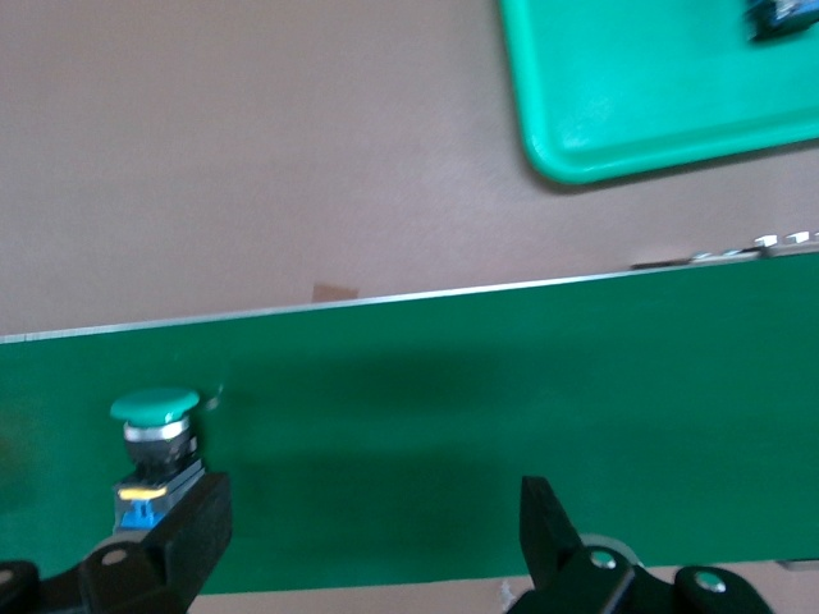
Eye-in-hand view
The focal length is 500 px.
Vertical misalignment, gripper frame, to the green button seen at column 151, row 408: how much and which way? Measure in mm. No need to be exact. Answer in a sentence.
In the gripper frame, the vertical correction needed to align with the green button seen at column 151, row 408 is 4 mm up.
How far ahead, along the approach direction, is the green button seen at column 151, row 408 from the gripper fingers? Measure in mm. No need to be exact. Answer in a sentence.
Measured along the approach axis, the fingertips are short of the green button seen at column 151, row 408 by 71 mm.
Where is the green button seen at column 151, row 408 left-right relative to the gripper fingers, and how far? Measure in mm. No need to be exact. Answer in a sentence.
Lining my fingers up with the green button seen at column 151, row 408 takes a sideways move of 112 mm to the left.
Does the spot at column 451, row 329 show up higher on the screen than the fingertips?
Yes.
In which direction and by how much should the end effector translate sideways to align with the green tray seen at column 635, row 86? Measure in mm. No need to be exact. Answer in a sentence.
In the left-right direction, the green tray seen at column 635, row 86 is displaced from the claw by 146 mm to the right.
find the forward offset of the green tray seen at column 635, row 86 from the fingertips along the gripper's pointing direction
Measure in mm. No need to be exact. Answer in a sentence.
In the gripper's forward direction, the gap from the tips to the green tray seen at column 635, row 86 measures 151 mm.
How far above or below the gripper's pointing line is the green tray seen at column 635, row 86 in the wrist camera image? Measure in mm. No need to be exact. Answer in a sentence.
In the gripper frame, the vertical correction needed to align with the green tray seen at column 635, row 86 is 177 mm up.
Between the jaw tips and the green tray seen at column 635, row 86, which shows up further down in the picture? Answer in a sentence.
In the picture, the jaw tips appear further down.
